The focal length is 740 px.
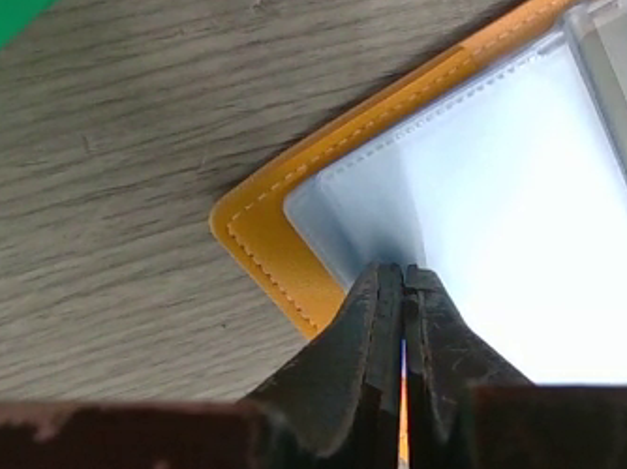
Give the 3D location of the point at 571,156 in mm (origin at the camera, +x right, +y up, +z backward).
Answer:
(53, 16, -145)

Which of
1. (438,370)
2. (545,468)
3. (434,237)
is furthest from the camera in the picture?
(434,237)

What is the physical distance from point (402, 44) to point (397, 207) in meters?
0.031

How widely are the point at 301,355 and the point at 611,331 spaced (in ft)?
0.336

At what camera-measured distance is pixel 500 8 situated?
13.2cm

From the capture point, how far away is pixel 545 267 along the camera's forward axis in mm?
157

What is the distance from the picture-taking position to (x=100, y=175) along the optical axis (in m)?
0.135

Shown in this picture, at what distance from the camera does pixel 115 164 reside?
5.30 inches

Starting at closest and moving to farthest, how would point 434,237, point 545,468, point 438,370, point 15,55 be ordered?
point 545,468
point 438,370
point 15,55
point 434,237

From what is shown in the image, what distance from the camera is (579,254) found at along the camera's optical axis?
0.157m

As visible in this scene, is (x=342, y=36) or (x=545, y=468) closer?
(x=545, y=468)

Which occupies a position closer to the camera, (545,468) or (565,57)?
(545,468)

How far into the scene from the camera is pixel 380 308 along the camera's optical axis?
0.116 m

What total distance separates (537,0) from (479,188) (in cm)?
3.8

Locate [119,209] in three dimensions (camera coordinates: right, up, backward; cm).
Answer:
(-3.5, 0.5, -13.9)

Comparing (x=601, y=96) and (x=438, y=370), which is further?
(x=601, y=96)

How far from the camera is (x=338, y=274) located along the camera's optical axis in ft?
0.487

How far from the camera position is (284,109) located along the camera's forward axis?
135 mm

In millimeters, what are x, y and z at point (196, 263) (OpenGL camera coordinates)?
(-22, -5, -147)

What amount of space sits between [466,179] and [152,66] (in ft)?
0.202

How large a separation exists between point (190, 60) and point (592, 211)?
0.287ft

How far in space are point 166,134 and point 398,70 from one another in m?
0.043

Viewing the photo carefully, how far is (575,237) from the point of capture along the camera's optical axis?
155 millimetres
